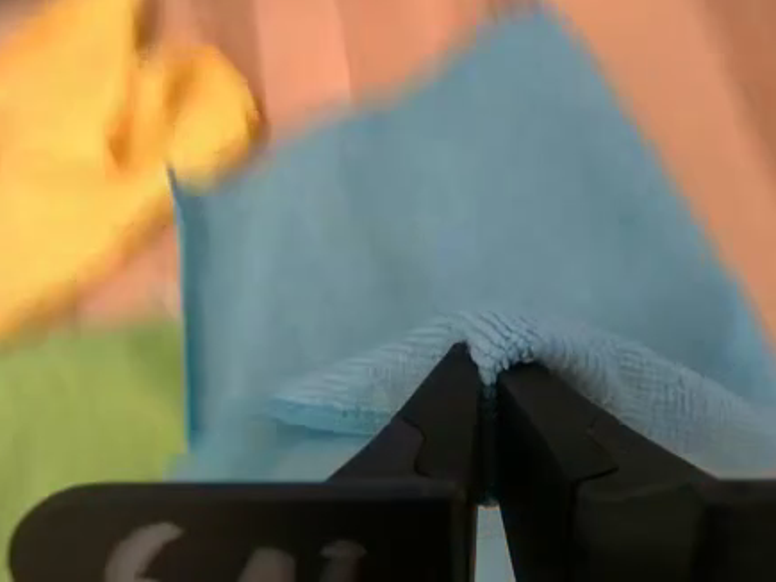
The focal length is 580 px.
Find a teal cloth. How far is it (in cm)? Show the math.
Pixel: (468, 216)
Opposite edges: (183, 246), (706, 240)
Size in pixels = sqrt((706 - 183)**2 + (246 - 240)**2) = 523 px
Real size ~ 20.5 cm
Distance = focal length * real size / size in pixels = 580 * 20.5 / 523 = 22.7 cm
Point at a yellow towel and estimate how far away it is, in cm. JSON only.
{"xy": [13, 195], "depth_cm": 30.9}
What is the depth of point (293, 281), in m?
0.228
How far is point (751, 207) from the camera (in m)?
0.179
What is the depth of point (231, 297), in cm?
23.6
